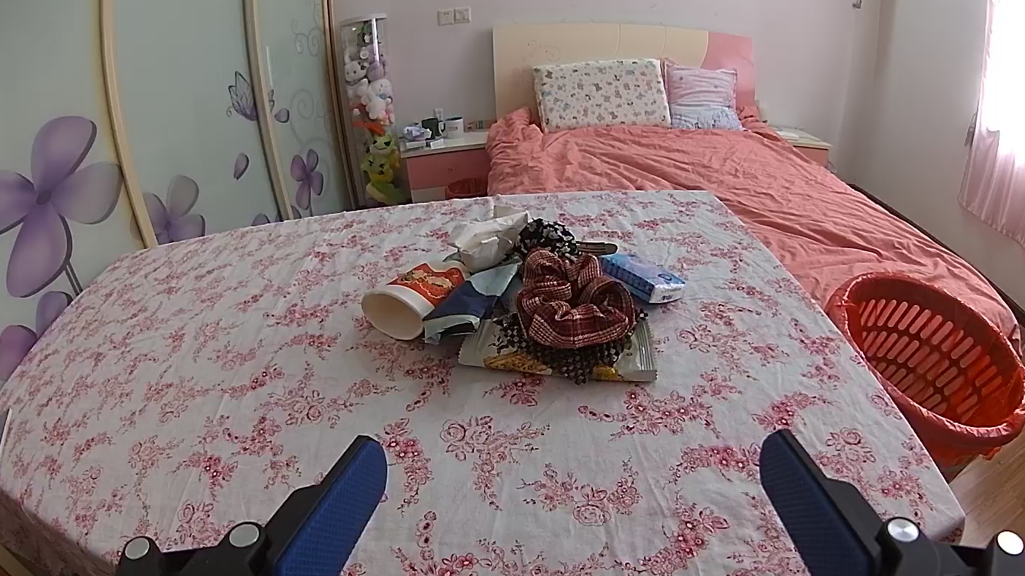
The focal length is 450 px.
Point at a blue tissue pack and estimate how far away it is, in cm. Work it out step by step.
Pixel: (643, 277)
Endpoints: (602, 257), (680, 298)
Size in pixels = √((680 − 602)² + (298 − 257)²) = 88 px
Actual size ≈ 8.1 cm
Distance from the camera = focal length × actual size / size in pixels = 450 × 8.1 / 88 = 41.4 cm
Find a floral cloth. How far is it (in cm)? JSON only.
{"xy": [285, 404], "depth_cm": 29.9}
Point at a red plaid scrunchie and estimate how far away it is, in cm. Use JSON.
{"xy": [574, 298], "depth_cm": 34.2}
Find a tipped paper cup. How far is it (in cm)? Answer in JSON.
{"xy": [409, 301], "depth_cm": 33.8}
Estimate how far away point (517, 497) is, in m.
0.25
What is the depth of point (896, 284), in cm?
47.7
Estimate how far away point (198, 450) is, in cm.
24.9
